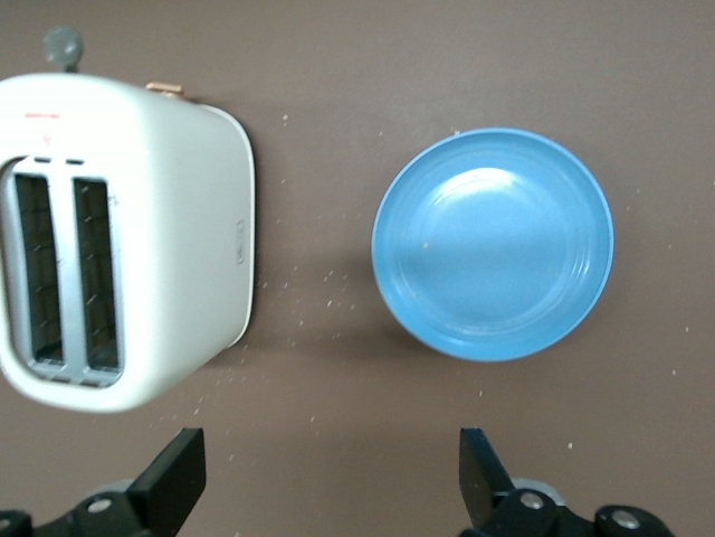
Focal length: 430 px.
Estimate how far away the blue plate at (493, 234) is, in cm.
35.5
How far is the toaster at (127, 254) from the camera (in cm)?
28.1
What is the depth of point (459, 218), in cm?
38.3
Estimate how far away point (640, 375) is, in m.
0.39
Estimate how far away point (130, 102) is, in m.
0.26
